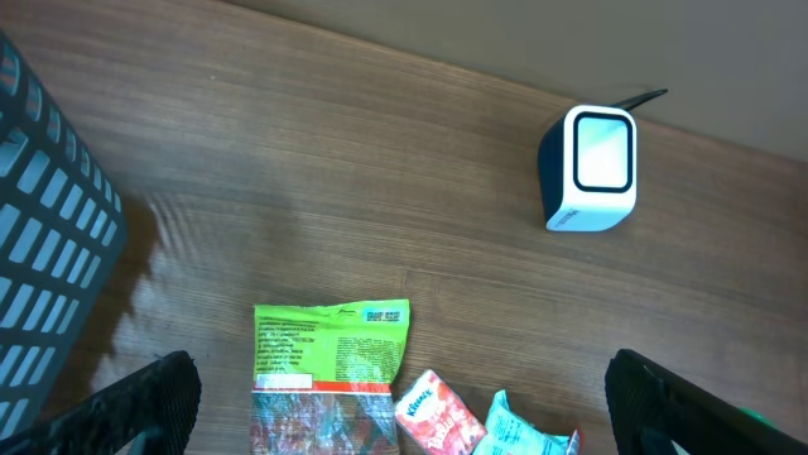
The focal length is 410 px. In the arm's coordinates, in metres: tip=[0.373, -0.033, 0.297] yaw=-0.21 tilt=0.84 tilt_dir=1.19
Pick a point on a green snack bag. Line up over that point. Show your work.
Green snack bag: at (330, 348)
Going straight down, the gripper lands at: (342, 383)
Offset right in the image ≈ -0.012 m
Offset up in the image ≈ 0.029 m
Image right, in the arm's axes = (cos(yaw), sin(yaw)) = (cos(-0.21), sin(-0.21)) = (0.978, -0.208)
Image up, in the arm's axes = (-sin(yaw), cos(yaw)) = (0.208, 0.978)
Move = offset right · image right + offset up · image up = -0.012 · (0.978, -0.208) + 0.029 · (0.208, 0.978) = (-0.006, 0.031) m
Goal = tip + move = (0.373, -0.033) + (-0.006, 0.031) = (0.367, -0.002) m
Distance to move = √((-0.006)² + 0.031²) = 0.032 m
Lined up already (within 0.02 m)? 0.032 ≥ 0.02, so no
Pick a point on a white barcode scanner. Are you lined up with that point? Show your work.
White barcode scanner: at (587, 149)
Going straight down, the gripper lands at: (342, 383)
Offset right in the image ≈ 0.239 m
Offset up in the image ≈ 0.230 m
Image right, in the arm's axes = (cos(yaw), sin(yaw)) = (cos(-0.21), sin(-0.21)) = (0.978, -0.208)
Image up, in the arm's axes = (-sin(yaw), cos(yaw)) = (0.208, 0.978)
Move = offset right · image right + offset up · image up = 0.239 · (0.978, -0.208) + 0.230 · (0.208, 0.978) = (0.282, 0.175) m
Goal = tip + move = (0.373, -0.033) + (0.282, 0.175) = (0.655, 0.142) m
Distance to move = √(0.282² + 0.175²) = 0.332 m
Lined up (within 0.02 m)? 0.332 ≥ 0.02, so no
